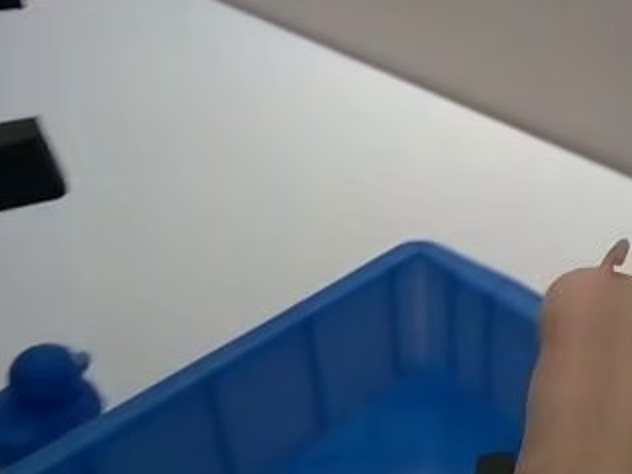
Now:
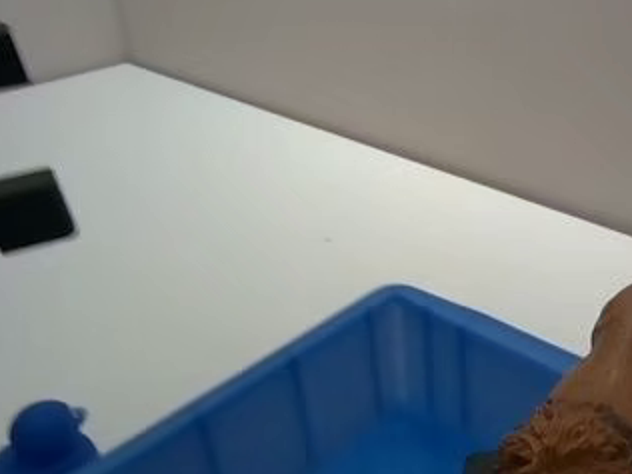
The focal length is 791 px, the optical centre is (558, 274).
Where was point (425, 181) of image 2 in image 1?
[453, 120]
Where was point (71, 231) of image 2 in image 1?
[61, 191]
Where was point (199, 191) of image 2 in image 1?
[216, 118]
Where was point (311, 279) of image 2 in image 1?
[329, 221]
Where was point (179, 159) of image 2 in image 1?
[197, 82]
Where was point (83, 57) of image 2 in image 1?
out of view
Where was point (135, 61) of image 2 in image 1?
out of view
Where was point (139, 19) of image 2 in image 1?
out of view
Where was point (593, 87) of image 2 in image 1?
out of view
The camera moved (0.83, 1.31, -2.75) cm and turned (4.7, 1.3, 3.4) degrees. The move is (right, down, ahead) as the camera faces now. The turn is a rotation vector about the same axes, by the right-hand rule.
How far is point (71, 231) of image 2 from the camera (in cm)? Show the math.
Match in image 1: (61, 191)
Lens distortion: too large to triangulate
Depth ≈ 19.8 cm
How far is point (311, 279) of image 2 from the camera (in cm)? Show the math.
Match in image 1: (329, 221)
Lens distortion: small
With the camera's turn undone = (329, 221) rotated by (-4.7, -1.3, -3.4) degrees = (309, 300)
Shift in y = 300 - 279 = 21 px
Pixels from centre = 300 - 274 = 26 px
Depth = (focal length · move down - pixels from centre · move ahead) / shift = (791 · 1.31 - 26 · (-2.75)) / 21 = (1036.21 - (-71.5)) / 21 = 1107.71 / 21 = 52.7 cm
